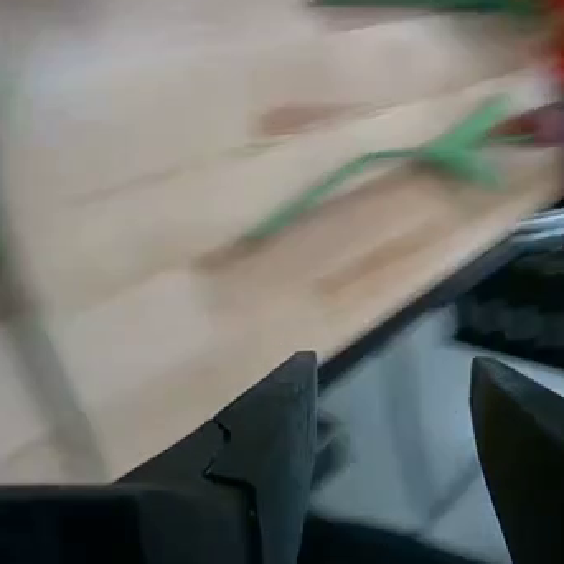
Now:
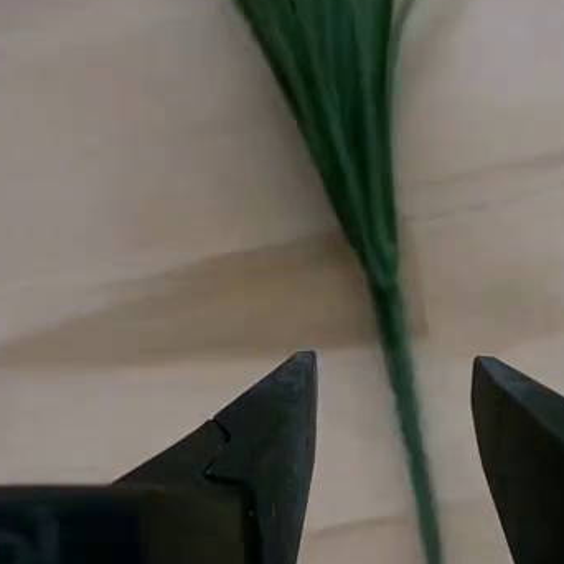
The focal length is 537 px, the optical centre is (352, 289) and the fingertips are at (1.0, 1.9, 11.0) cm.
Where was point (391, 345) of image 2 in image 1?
[17, 321]
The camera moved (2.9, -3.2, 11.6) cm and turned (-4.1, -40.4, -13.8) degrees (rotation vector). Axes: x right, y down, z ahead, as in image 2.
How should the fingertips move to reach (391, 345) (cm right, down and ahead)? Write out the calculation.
In image 1: (17, 321)
Lens distortion: small
Without the rotation = (17, 321) rotated by (4.1, 40.4, 13.8) degrees = (435, 253)
Disparity in y = 253 − 345 = -92 px
Pixels from centre = 253 − 289 = -36 px
Depth = (focal length × move down − pixels from centre × move ahead) ÷ disparity = (537 × (-3.2) − (-36) × 11.6) ÷ (-92) = (-1718.4 − (-417.6)) ÷ (-92) = -1300.8 ÷ (-92) = 14.1 cm
Right of the camera = (x − centre x) × depth ÷ focal length = (391 − 352) × 14.1 ÷ 537 = 1.0 cm
Down from the camera = (y − centre y) × depth ÷ focal length = (345 − 289) × 14.1 ÷ 537 = 1.5 cm
Offset = (right, down, depth) − fingertips = (1.0, 1.5, 14.1) − (1.0, 1.9, 11.0) = (0.0, -0.4, 3.1) cm
Between the fingers? no
